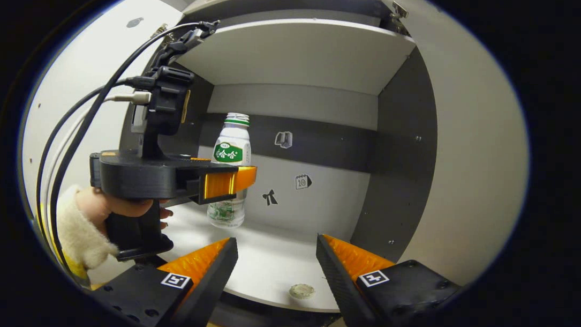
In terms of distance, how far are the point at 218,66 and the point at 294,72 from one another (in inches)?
7.43

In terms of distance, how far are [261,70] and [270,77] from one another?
0.125 feet

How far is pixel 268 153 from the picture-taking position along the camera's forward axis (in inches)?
16.29

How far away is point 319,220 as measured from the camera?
0.400 m

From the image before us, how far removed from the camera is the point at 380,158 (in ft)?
1.089

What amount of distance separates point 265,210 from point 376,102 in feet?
1.399

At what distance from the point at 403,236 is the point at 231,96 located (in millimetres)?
528

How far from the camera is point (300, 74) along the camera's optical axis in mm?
348

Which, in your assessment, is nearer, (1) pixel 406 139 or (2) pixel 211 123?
(1) pixel 406 139

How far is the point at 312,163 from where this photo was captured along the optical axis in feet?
1.305

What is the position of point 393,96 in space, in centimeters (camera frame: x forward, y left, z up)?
(27.5, -21.1, 14.9)

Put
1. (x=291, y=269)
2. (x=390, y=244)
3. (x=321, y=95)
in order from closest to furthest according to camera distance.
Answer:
(x=390, y=244)
(x=291, y=269)
(x=321, y=95)

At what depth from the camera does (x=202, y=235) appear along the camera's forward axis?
29.5cm

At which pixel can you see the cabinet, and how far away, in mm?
(406, 141), 220 mm

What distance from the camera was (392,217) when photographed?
0.720ft

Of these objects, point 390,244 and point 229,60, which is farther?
point 229,60

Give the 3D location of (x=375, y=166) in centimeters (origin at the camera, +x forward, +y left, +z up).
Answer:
(35.8, -19.4, -0.8)

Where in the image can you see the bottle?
(233, 145)

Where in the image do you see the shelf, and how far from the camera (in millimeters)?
(262, 265), 251 millimeters

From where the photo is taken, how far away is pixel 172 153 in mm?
358
